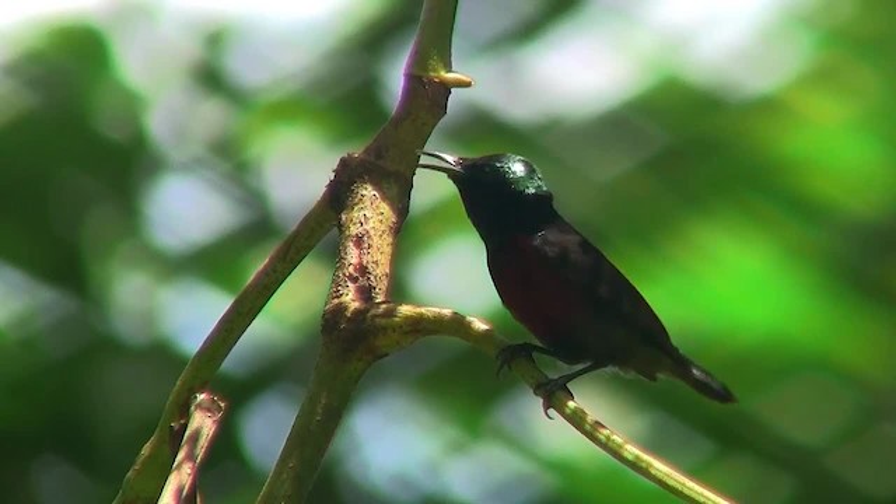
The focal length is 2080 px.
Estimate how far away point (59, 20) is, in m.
0.64
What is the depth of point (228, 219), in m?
0.61
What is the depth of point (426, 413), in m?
0.56
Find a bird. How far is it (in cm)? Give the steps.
Position in the image: (562, 280)
Edges: (433, 151), (716, 401)
Size in pixels = sqrt((716 - 433)^2 + (401 - 151)^2) = 378 px
Physical size ≈ 9.6 cm
Depth = focal length * physical size / size in pixels = 2080 * 9.6 / 378 = 52.8 cm
